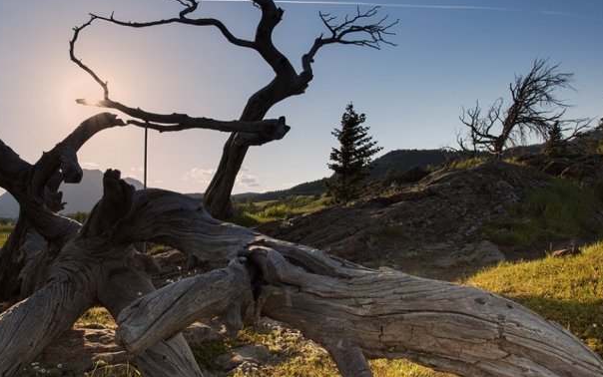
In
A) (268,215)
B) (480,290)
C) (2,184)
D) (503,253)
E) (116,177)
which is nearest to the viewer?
(480,290)

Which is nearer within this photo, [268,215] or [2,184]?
[2,184]

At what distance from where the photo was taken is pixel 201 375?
12.1 ft

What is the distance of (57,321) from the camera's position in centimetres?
378

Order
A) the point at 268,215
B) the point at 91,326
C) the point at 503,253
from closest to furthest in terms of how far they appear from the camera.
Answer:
the point at 91,326 < the point at 503,253 < the point at 268,215

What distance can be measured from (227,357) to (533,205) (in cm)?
1279

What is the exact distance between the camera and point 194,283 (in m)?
2.68

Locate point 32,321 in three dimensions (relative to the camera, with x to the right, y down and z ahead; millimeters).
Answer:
(-2375, 1175, 3474)

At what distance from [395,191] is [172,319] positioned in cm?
1450

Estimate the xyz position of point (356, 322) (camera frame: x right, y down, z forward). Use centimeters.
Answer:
(35, 90, 296)

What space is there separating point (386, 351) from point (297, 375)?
301 cm

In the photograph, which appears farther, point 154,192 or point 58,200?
point 58,200

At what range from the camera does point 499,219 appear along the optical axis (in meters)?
14.2

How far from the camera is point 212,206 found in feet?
24.5

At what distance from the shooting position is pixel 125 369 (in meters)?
5.06

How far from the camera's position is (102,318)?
771cm

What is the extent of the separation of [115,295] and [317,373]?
2751 millimetres

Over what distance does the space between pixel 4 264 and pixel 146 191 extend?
159 inches

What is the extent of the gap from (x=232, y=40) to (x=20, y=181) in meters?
4.74

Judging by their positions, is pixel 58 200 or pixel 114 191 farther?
pixel 58 200

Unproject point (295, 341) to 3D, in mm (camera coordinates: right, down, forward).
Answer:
(-153, 2368, 6713)

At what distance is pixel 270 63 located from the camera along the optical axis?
8405 millimetres

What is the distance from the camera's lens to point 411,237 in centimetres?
1331
